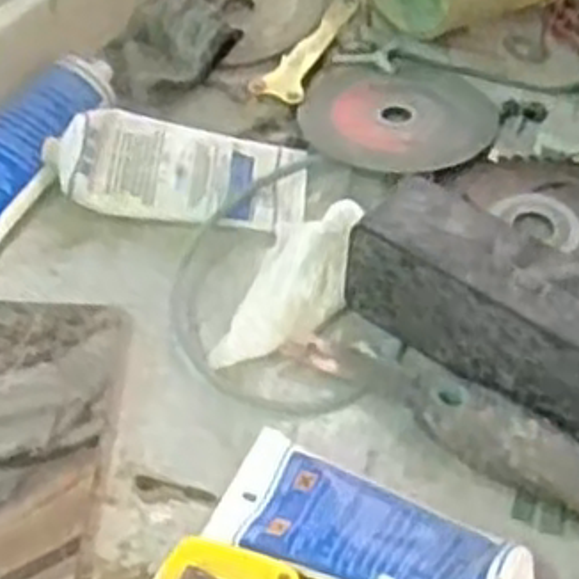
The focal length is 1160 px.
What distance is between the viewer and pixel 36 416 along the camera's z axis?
1.627 ft

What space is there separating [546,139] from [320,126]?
0.377ft

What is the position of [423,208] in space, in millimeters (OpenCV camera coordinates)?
(56, -33, 504)

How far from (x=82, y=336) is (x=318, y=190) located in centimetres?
14.7

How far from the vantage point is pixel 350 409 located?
51.1cm

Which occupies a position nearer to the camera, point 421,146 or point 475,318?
point 475,318

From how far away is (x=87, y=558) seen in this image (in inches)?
18.10

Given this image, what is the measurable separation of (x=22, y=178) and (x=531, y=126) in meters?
0.263

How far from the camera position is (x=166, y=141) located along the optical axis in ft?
1.906

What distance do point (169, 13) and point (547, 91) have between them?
20.7 cm

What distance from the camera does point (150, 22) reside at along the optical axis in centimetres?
65.1

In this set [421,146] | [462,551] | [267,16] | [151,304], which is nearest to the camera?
[462,551]

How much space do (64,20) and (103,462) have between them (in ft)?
0.826

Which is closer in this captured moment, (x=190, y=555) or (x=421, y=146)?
(x=190, y=555)

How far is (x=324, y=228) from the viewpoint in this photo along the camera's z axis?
0.547 m

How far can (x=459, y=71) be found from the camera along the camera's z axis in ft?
2.140

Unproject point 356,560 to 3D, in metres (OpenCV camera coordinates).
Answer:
(0.025, 0.102, 0.435)

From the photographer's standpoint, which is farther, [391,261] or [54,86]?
[54,86]

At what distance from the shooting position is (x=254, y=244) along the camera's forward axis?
56.7 centimetres

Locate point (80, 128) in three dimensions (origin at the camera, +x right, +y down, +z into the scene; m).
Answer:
(-0.103, -0.079, 0.575)

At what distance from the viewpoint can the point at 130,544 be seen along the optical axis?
467mm

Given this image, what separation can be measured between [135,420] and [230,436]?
0.138 ft

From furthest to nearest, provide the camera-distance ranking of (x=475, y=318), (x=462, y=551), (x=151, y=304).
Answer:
(x=151, y=304), (x=475, y=318), (x=462, y=551)
